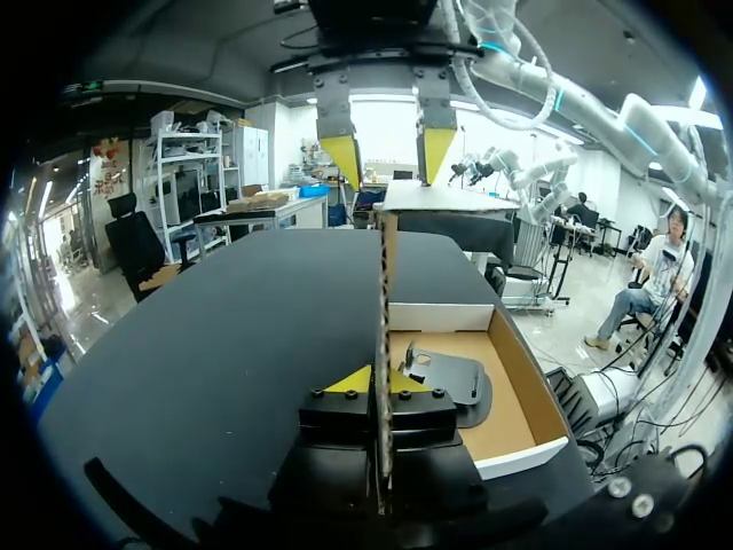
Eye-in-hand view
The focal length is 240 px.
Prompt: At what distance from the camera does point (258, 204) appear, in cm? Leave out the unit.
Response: 132.5

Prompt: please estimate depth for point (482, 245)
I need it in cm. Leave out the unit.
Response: 119.5

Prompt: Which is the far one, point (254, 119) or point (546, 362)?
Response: point (254, 119)

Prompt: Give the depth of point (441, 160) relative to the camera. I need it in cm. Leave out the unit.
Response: 12.7

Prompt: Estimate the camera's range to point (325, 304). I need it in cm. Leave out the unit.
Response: 36.5

